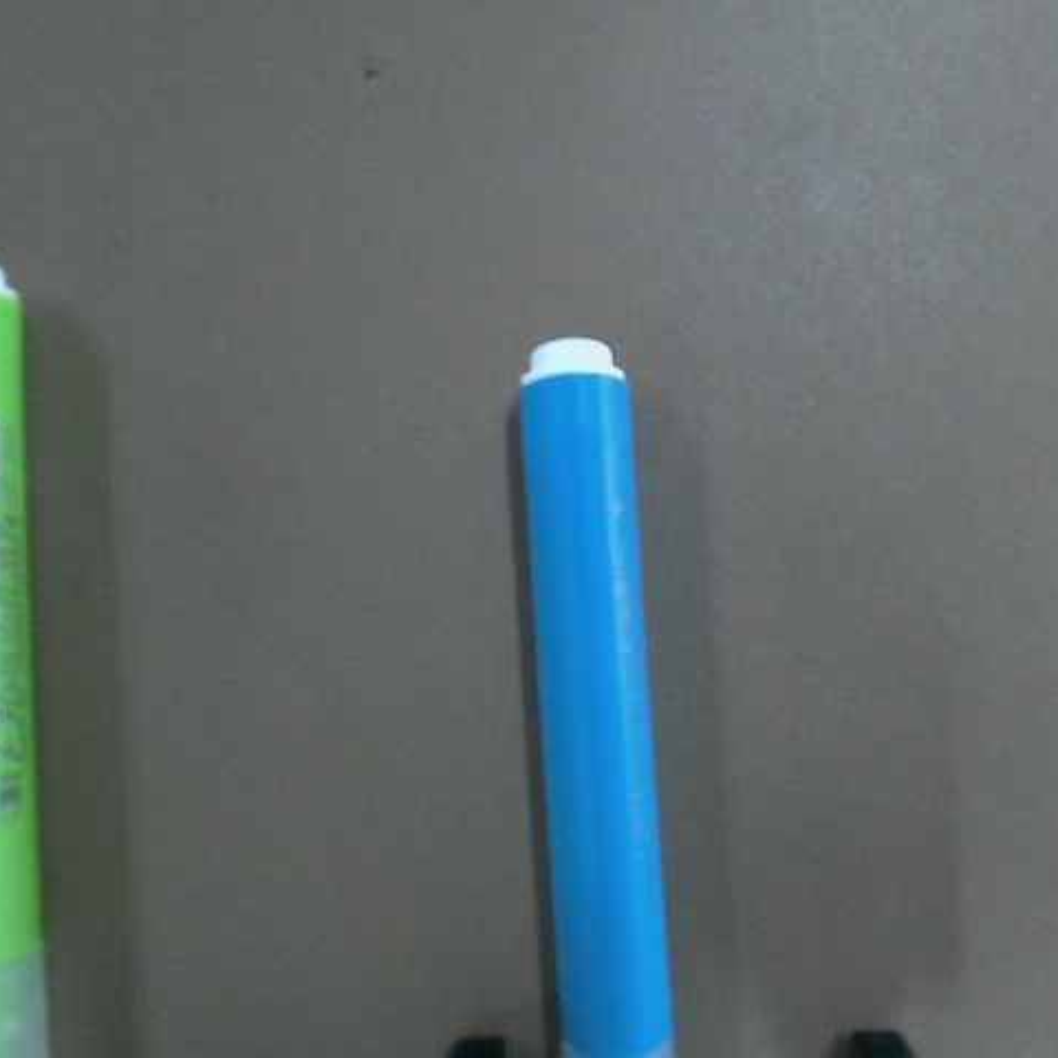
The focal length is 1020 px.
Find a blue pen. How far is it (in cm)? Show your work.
Position in the image: (578, 446)
Edges: (541, 702), (649, 695)
Size in pixels = sqrt((649 - 541)^2 + (702 - 695)^2) = 108 px
Real size: about 1.5 cm
Depth = focal length * real size / size in pixels = 1020 * 1.5 / 108 = 14.2 cm
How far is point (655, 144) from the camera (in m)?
0.16
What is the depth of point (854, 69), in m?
0.16
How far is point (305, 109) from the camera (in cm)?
15.7
